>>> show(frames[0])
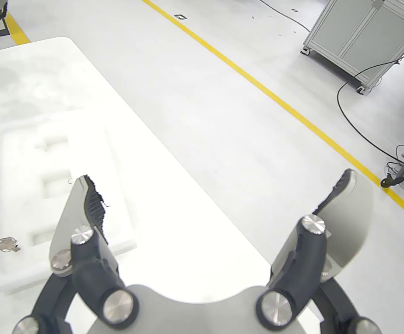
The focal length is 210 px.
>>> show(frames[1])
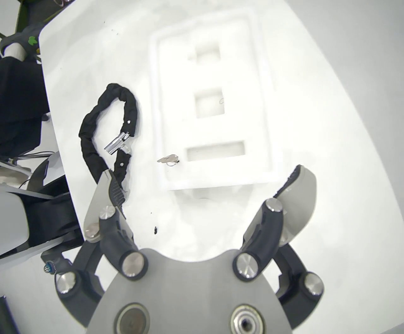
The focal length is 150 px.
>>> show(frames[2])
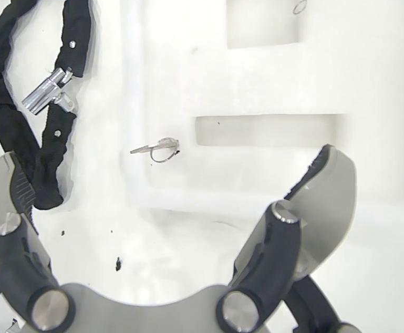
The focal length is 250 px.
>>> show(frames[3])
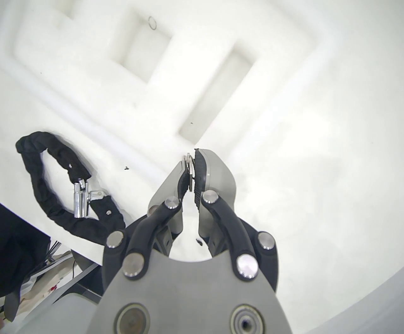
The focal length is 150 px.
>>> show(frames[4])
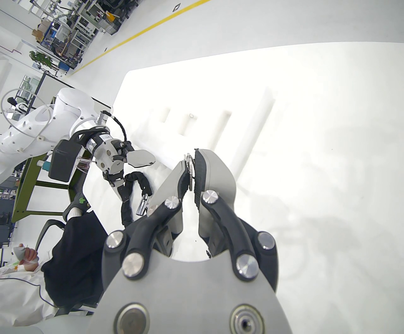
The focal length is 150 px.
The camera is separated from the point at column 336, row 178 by 0.2m.
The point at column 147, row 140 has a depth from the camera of 0.4m.
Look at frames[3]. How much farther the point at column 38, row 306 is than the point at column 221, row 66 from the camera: 0.2m.
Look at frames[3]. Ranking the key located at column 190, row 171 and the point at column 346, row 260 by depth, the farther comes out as the point at column 346, row 260.
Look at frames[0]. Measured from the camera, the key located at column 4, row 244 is 0.3m away.
